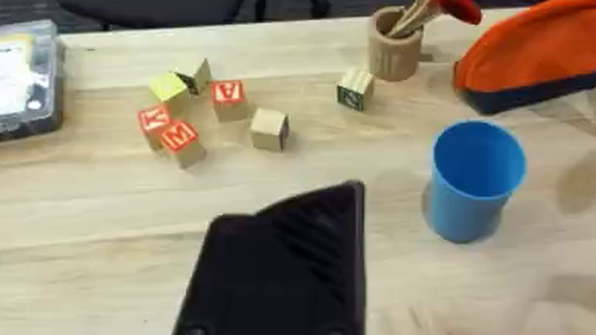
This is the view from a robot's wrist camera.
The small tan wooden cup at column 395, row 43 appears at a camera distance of 57.1 cm.
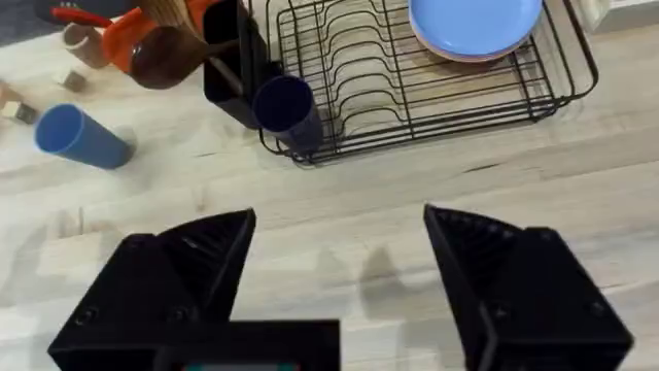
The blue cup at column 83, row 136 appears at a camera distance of 52.3 cm.
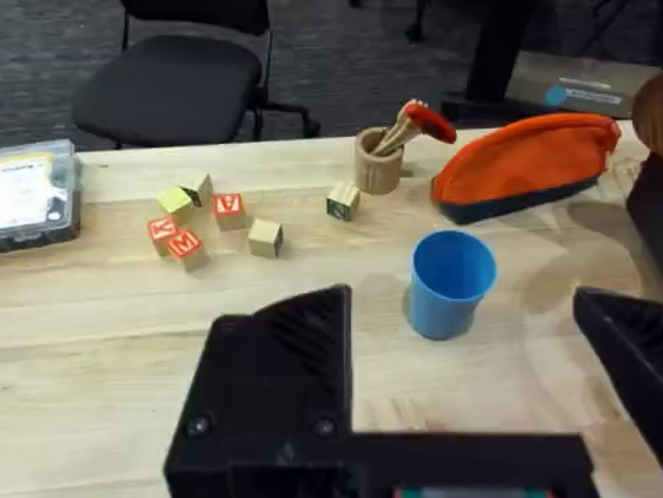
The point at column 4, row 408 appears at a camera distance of 48.1 cm.
